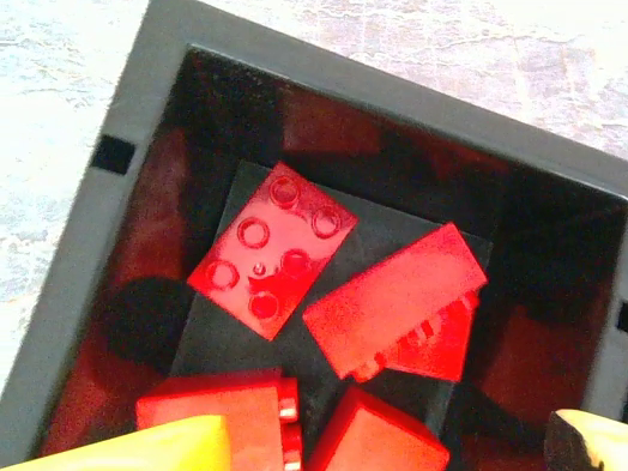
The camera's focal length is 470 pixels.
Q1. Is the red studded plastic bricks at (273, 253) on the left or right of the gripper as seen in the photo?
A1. left

